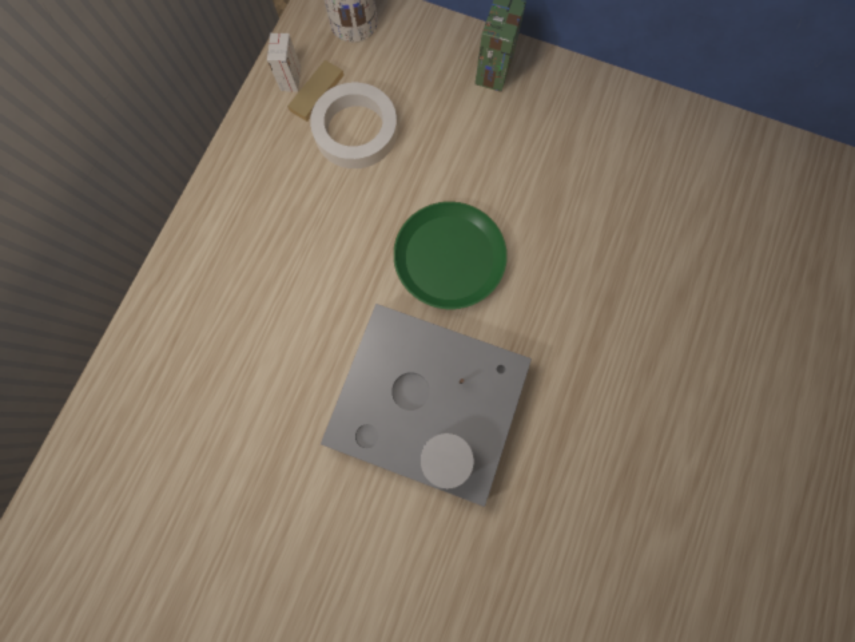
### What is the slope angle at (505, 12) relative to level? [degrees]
0 deg

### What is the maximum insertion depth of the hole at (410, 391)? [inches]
0.5 in

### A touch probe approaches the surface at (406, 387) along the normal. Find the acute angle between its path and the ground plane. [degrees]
90 deg

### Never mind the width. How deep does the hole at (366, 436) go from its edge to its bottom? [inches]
0.3 in

